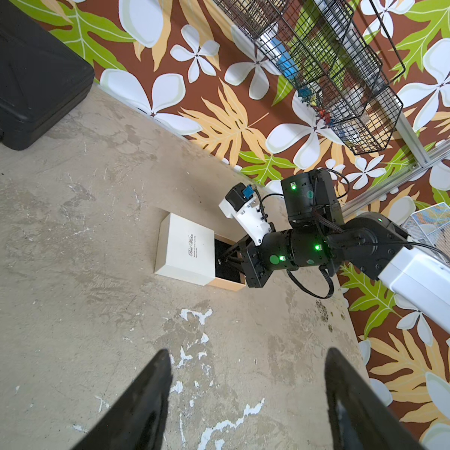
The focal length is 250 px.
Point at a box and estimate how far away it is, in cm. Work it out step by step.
Location: (188, 241)
Edges: (195, 283), (209, 229)
Apparent size = sqrt((209 - 195)^2 + (283 - 229)^2) = 56 px
Physical size ≈ 9.5 cm
Distance = focal length * physical size / apparent size = 250 * 9.5 / 56 = 42.4 cm
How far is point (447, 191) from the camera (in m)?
0.763
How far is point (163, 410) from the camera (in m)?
0.090
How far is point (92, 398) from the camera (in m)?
0.271
